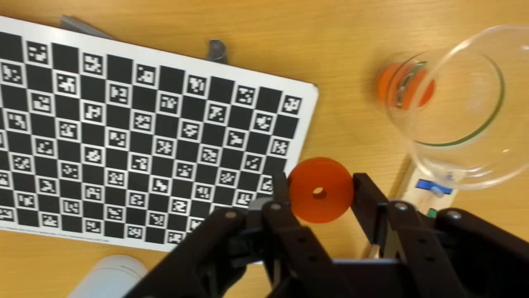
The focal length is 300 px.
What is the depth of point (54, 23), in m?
0.242
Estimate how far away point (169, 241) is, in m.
0.312
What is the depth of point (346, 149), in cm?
29.5
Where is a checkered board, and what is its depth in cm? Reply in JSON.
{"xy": [149, 133], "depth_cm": 26.2}
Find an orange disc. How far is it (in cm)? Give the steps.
Pixel: (320, 180)
Edges: (318, 157), (324, 222)
Apparent size = sqrt((324 - 318)**2 + (222 - 157)**2) = 65 px
Physical size ~ 3.6 cm
Depth = focal length * physical size / apparent size = 300 * 3.6 / 65 = 16.6 cm
